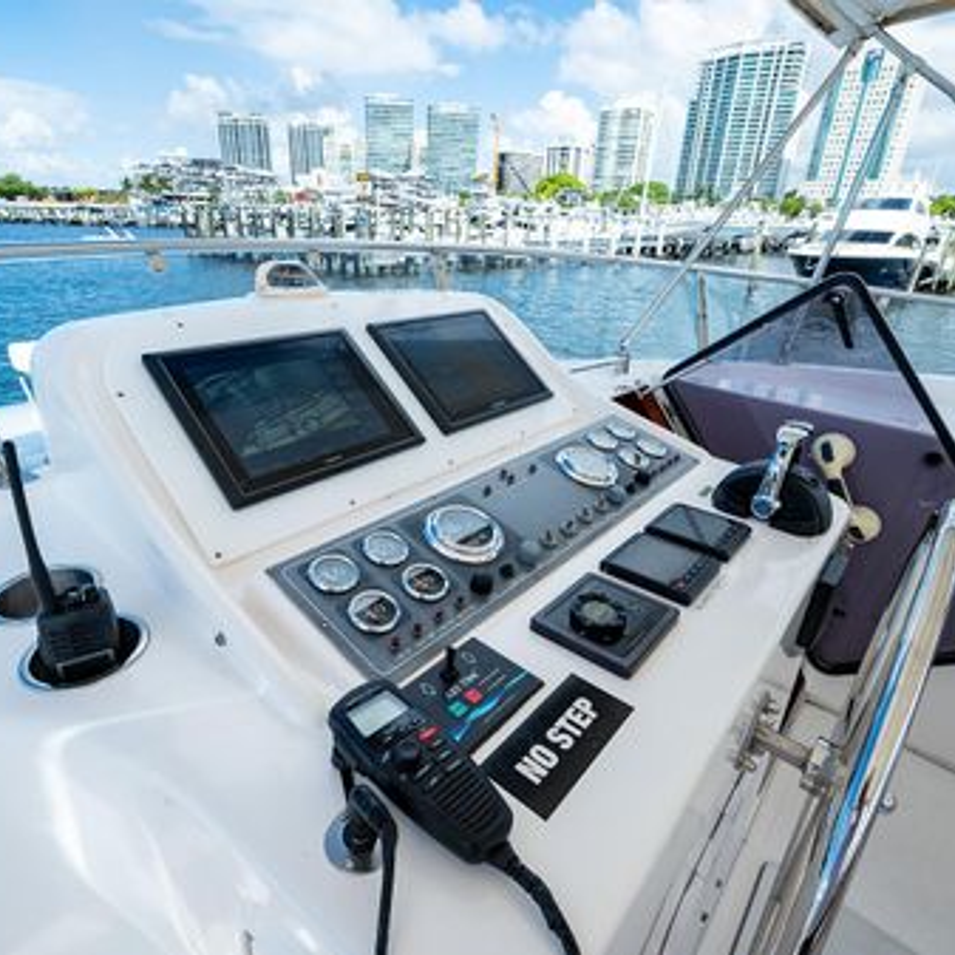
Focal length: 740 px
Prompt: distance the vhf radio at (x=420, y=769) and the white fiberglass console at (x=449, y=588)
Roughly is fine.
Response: 28 centimeters

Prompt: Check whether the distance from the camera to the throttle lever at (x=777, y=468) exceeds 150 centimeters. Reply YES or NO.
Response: NO

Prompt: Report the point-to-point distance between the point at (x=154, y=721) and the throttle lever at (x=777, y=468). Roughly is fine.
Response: 82 centimeters

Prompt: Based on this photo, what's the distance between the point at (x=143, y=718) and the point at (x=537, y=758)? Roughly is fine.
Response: 34 centimeters

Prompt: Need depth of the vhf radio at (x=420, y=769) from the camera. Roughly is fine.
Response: 53 centimeters

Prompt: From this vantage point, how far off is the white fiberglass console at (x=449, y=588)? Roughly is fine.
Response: 79 centimeters

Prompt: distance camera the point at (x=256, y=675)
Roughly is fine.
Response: 66 centimeters

